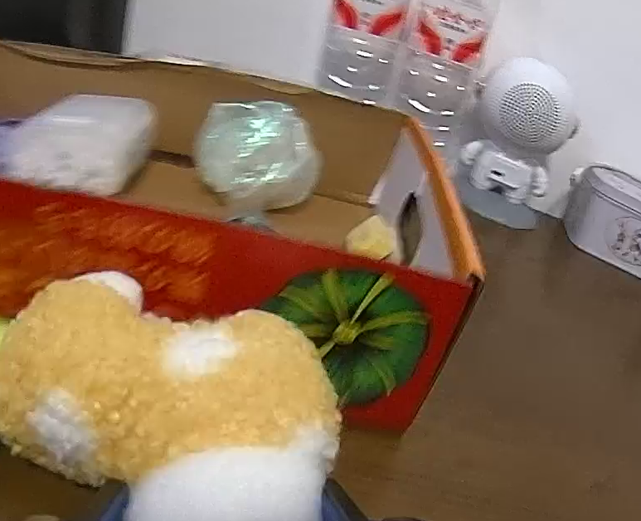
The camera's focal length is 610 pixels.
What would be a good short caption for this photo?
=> Plush toy in front of a red cardboard box
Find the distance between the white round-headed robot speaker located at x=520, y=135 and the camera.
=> 463 mm.
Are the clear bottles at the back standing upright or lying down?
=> Standing upright
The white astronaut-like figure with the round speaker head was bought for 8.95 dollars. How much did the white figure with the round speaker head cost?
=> 8.95 dollars
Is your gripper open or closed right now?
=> I can't tell for sure, because the plush toy hides most of the gripper.
